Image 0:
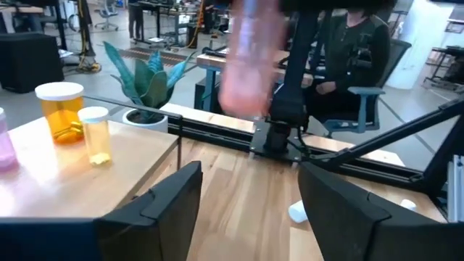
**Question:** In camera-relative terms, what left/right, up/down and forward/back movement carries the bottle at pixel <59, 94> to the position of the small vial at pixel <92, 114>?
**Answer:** right: 53 millimetres, down: 25 millimetres and back: 25 millimetres

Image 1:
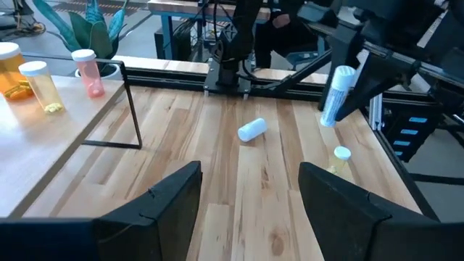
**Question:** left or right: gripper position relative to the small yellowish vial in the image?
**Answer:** left

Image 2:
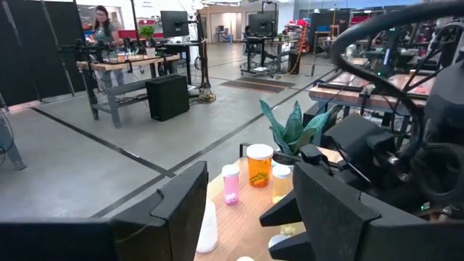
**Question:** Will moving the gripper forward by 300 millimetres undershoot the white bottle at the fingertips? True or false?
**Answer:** false

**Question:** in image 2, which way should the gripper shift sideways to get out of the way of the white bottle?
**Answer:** right

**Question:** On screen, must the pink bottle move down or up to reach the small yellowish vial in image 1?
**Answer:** down

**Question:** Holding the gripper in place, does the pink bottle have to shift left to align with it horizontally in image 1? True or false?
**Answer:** false

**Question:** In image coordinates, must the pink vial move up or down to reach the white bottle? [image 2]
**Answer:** down

